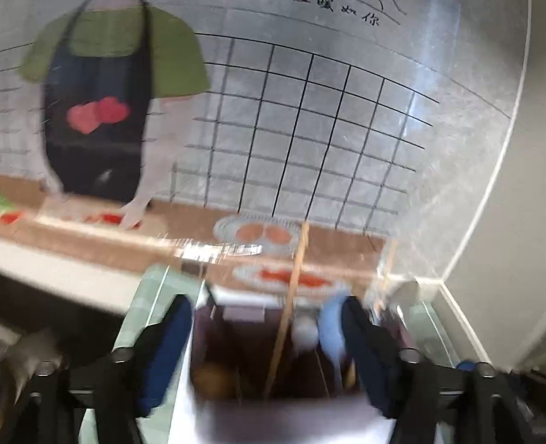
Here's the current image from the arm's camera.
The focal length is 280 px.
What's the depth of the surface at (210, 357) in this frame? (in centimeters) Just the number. 17.4
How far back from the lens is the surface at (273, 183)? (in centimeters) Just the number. 31.1
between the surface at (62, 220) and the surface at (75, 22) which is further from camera surface at (62, 220)
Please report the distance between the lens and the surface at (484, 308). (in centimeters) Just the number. 29.7
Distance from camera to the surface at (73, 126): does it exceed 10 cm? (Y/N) Y
